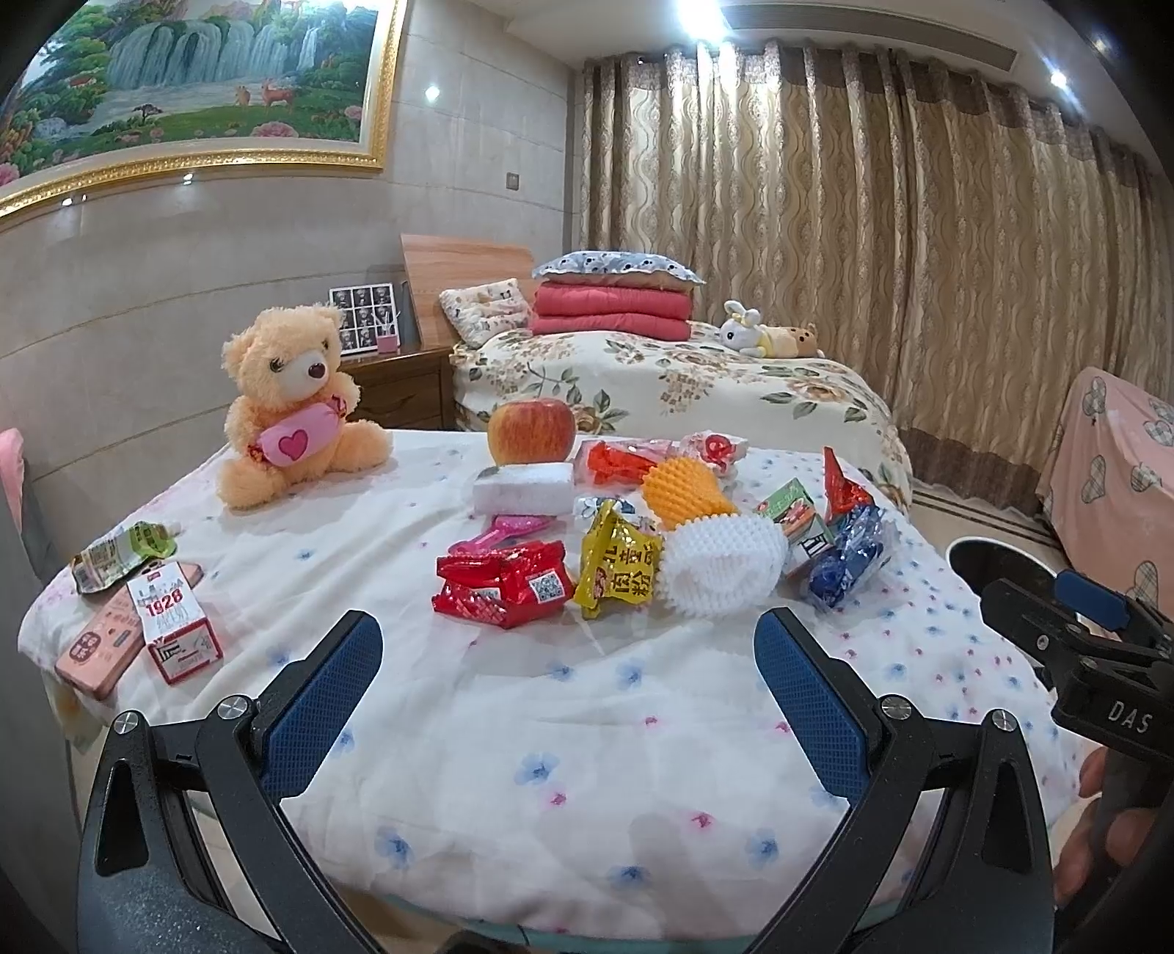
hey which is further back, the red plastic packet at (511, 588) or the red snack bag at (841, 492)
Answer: red snack bag
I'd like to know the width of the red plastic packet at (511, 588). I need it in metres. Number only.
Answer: 0.045
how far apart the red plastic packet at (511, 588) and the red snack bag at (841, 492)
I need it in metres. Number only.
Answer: 0.291
